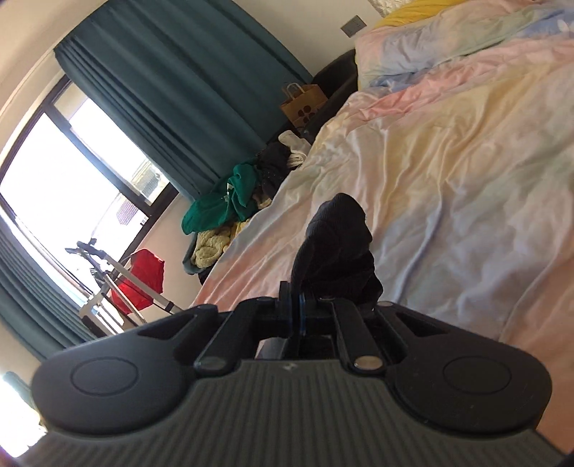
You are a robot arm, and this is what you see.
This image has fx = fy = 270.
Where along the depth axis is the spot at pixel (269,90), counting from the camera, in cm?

Around 177.2 centimetres.

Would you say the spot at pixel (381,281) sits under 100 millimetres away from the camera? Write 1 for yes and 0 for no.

0

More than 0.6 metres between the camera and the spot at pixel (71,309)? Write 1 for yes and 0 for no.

1

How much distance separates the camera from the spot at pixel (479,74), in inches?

It's 15.7 inches away.

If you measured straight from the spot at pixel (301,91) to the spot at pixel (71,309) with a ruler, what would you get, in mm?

Roughly 2163 millimetres.

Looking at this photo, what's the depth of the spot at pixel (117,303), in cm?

That's 120.2 centimetres.

